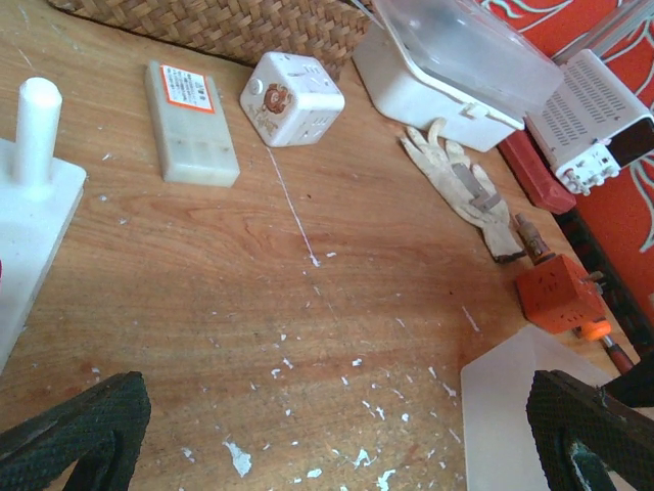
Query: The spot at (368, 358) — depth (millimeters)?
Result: Approximately 276 mm.
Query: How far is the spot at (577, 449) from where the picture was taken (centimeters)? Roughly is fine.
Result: Approximately 8 cm.
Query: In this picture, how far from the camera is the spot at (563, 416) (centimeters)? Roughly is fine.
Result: Approximately 8 cm.
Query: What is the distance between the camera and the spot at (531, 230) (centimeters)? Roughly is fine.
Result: Approximately 54 cm.
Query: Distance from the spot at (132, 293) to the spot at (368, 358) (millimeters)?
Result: Approximately 156 mm.
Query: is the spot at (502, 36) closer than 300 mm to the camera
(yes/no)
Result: No.
